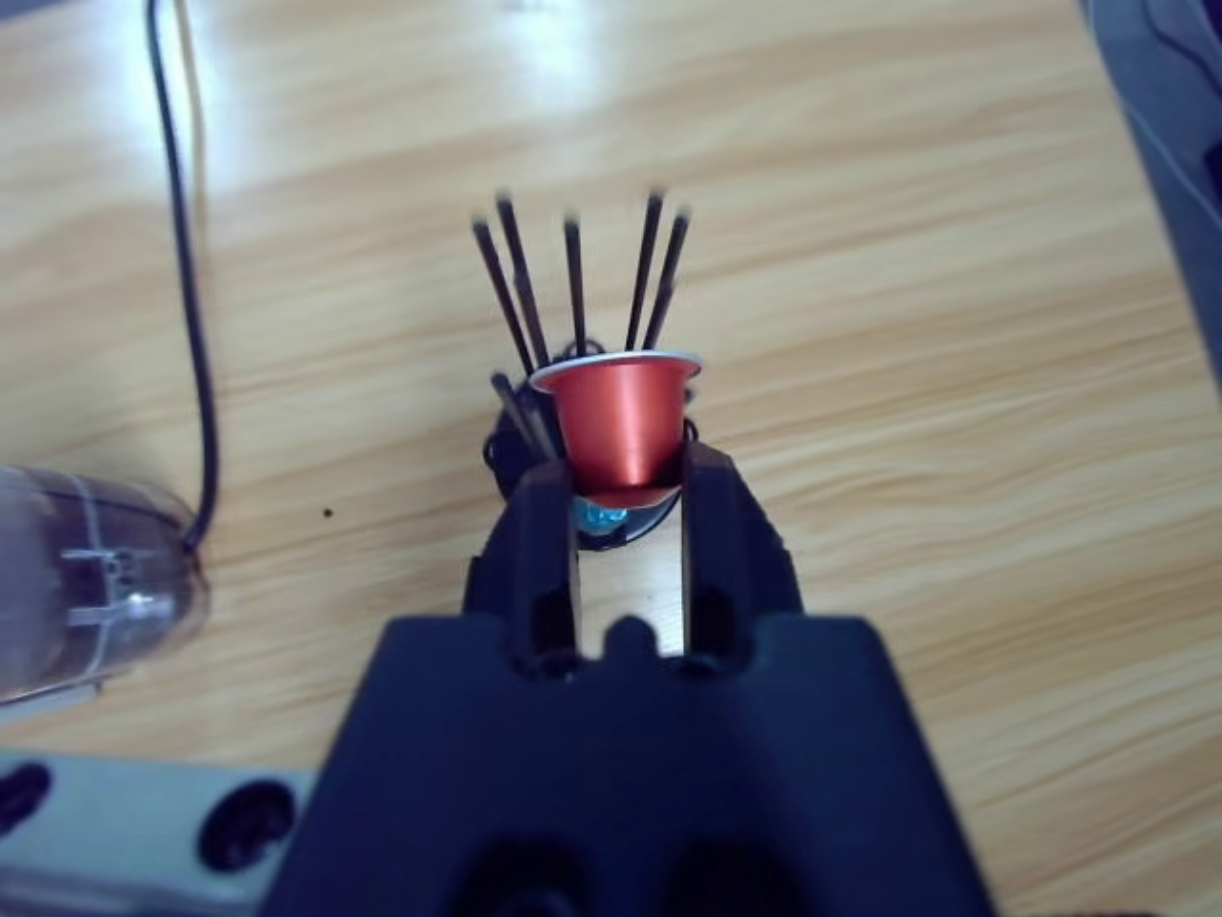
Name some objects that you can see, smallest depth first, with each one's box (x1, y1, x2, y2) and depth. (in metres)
1. clear plastic container: [0, 466, 206, 703], 0.233 m
2. black capsule holder: [483, 340, 699, 552], 0.311 m

